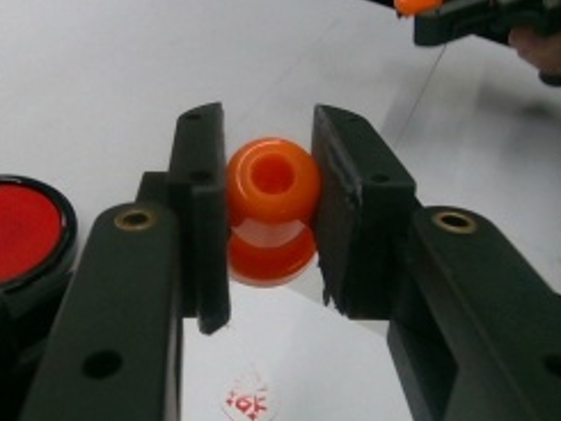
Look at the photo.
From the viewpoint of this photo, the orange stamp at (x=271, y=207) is 9.2 cm away.
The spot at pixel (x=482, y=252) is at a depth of 6.7 cm.
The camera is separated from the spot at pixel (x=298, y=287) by 23.3 cm.
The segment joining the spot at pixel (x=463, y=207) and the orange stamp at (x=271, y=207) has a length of 23.4 cm.
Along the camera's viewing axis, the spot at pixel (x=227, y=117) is 31.1 cm out.
